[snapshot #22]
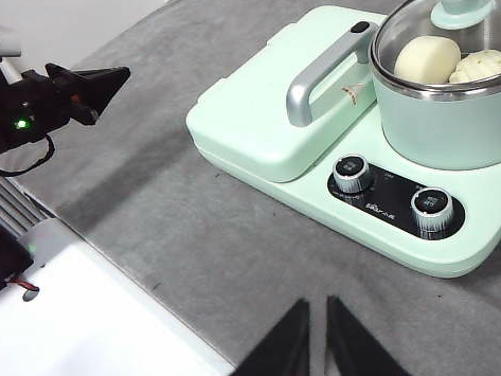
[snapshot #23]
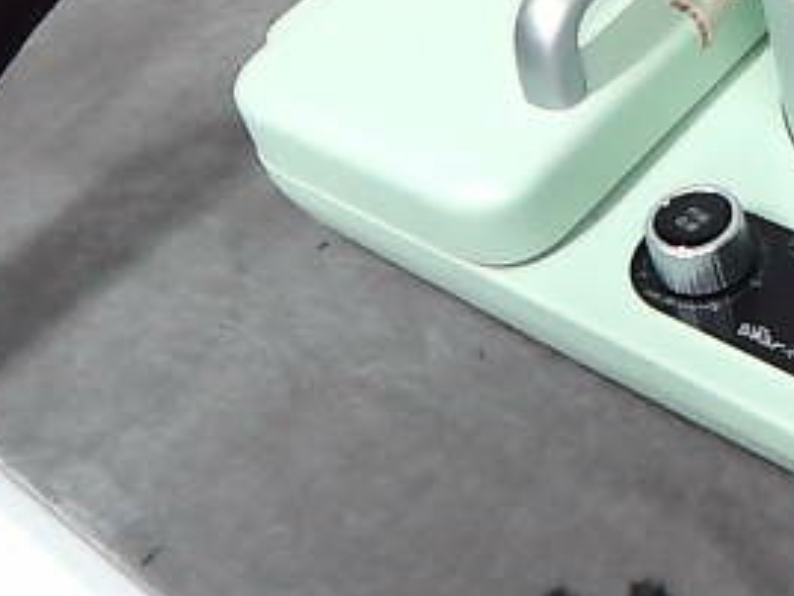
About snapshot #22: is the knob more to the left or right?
right
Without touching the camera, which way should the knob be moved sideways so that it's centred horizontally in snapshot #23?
left
